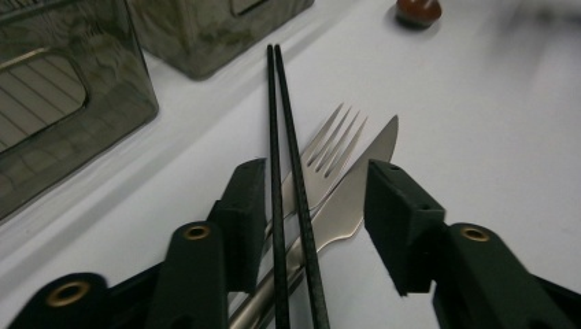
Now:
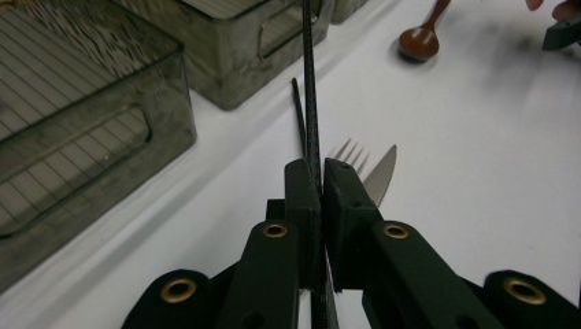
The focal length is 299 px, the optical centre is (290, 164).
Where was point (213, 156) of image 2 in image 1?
[178, 131]
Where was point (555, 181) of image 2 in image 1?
out of view
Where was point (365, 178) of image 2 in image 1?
[363, 150]
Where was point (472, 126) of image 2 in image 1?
[484, 94]
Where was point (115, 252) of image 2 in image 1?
[46, 247]
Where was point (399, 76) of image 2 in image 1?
[398, 42]
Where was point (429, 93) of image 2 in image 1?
[433, 60]
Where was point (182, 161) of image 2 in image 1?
[141, 136]
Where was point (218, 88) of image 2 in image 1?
[184, 50]
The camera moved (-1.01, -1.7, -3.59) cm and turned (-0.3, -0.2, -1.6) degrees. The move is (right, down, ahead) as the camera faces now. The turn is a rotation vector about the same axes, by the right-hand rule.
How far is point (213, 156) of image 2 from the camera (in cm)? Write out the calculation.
Same point in image 1: (178, 131)
Lens distortion: small
With the camera's turn undone = (178, 131) rotated by (0.3, 0.2, 1.6) degrees = (180, 126)
Shift in x = 180 - 213 = -33 px
Pixels from centre = 180 - 290 = -110 px
Depth = (focal length * move right - pixels from centre * move ahead) / shift = (299 * (-1.01) - (-110) * (-3.59)) / (-33) = (-301.99 - 394.9) / (-33) = -696.89 / (-33) = 21.1 cm
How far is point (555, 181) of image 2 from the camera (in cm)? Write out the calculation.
Same point in image 1: out of view, so can't triangulate
Estimated depth: about 23.4 cm
